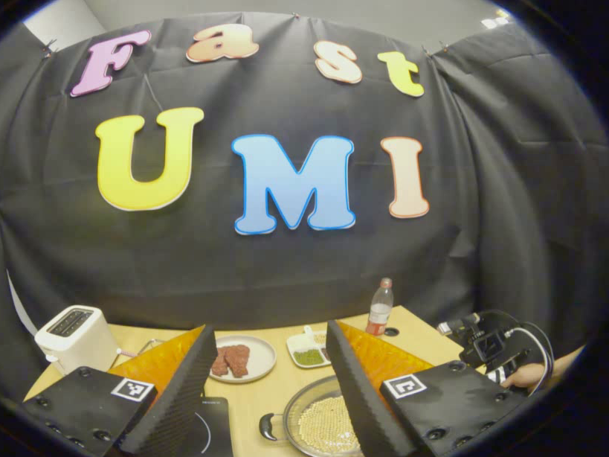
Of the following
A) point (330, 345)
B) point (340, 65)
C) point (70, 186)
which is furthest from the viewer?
point (340, 65)

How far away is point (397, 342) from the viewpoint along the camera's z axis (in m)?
0.603

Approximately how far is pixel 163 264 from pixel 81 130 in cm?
62.8

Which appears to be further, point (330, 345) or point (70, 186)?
point (70, 186)

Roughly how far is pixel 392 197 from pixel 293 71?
0.632m

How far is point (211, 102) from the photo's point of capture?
2.075ft

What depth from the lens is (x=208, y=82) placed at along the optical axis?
2.028ft

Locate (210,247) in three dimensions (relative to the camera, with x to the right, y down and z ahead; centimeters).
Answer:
(-27.1, 6.5, 65.1)

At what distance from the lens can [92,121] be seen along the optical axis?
0.486 metres

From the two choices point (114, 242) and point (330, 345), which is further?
point (114, 242)

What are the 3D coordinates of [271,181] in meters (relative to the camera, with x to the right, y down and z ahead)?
(-0.096, -0.159, 0.697)

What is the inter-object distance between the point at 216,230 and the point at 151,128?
440 mm

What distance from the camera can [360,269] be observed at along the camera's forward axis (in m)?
0.783

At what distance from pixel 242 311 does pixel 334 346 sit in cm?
64.8

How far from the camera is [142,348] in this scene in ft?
1.653

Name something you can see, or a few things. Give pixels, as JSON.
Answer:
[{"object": "cooktop", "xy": [206, 435]}, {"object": "pot", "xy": [321, 428]}]

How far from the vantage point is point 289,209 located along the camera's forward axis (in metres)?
0.712

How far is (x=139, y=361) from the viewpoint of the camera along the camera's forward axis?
80 millimetres
